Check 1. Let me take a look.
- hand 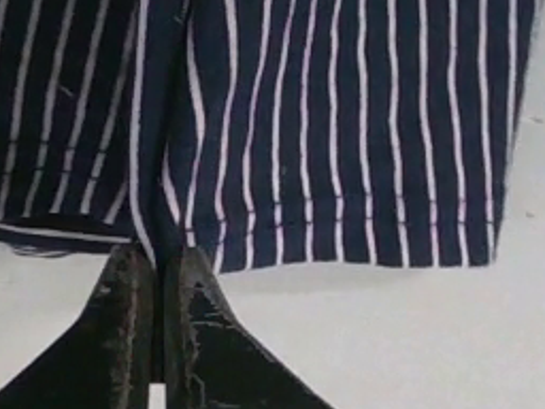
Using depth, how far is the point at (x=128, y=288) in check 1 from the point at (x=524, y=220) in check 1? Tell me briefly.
roughly 0.116m
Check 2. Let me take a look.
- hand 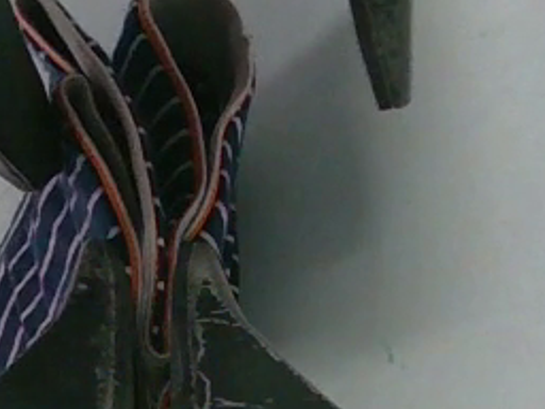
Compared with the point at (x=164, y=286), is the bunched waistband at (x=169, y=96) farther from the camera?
Yep.
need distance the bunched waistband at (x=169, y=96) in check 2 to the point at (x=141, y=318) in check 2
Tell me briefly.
About 0.056m.
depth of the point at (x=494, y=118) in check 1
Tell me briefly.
Approximately 0.187m.
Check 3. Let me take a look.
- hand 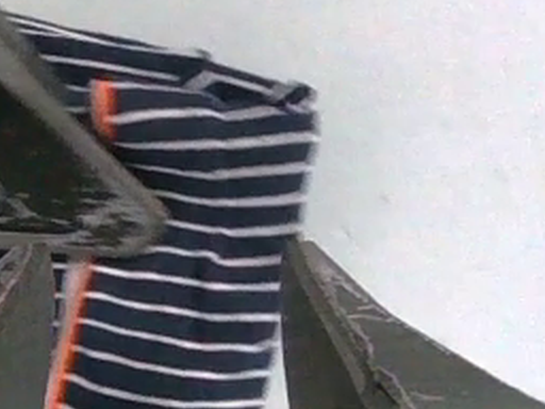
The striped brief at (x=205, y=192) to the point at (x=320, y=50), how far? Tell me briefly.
Best guess: 0.046m.
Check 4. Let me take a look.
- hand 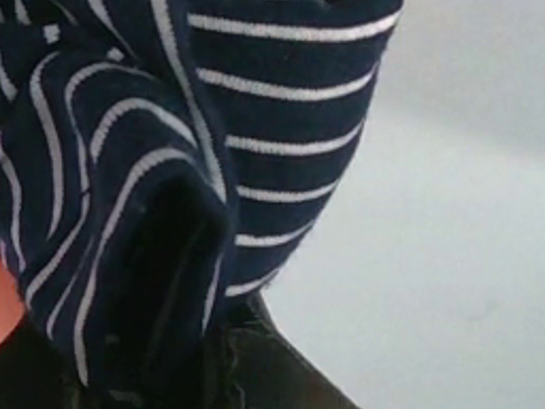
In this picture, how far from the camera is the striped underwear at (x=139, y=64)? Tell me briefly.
Close to 0.096m.
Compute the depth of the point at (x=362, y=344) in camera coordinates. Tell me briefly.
I'd say 0.397m.
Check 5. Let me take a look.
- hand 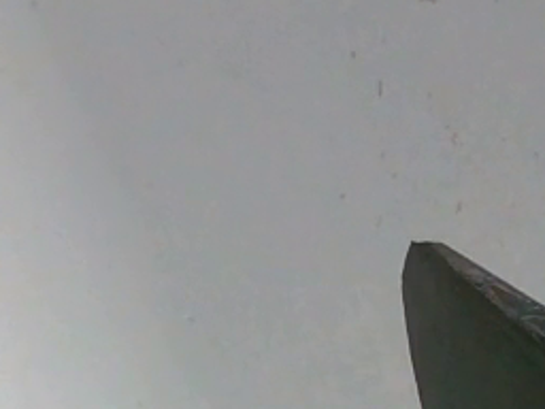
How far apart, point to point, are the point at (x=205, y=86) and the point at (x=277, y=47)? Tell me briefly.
It's about 0.030m.
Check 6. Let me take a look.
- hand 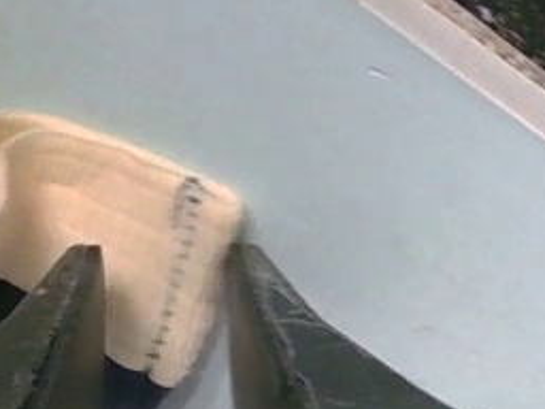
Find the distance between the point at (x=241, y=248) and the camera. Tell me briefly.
About 0.144m from the camera.
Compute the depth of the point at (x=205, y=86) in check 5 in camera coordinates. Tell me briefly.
Roughly 0.318m.
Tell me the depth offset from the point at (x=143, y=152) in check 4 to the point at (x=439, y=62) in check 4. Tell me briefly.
My estimate is 0.202m.
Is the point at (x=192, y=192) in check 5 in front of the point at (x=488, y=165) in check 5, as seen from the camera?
Yep.
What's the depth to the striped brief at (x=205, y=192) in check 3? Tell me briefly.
0.204m from the camera.
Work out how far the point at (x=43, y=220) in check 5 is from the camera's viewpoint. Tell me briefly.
Roughly 0.306m from the viewpoint.
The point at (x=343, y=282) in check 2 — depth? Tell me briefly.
0.184m or so.
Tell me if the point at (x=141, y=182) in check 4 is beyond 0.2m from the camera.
Nope.
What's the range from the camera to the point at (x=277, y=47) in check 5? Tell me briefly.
0.326m, roughly.
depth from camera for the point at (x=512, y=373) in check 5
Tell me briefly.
Estimated at 0.107m.
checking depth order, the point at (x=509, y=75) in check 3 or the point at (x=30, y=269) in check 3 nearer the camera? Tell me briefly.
The point at (x=30, y=269) in check 3 is the nearer one.
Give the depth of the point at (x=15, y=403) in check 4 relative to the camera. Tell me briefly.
That's 0.083m.
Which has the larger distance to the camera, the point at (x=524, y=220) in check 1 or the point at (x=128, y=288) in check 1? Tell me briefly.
The point at (x=524, y=220) in check 1 is farther.
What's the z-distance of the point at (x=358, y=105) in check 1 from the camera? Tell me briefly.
It's 0.177m away.
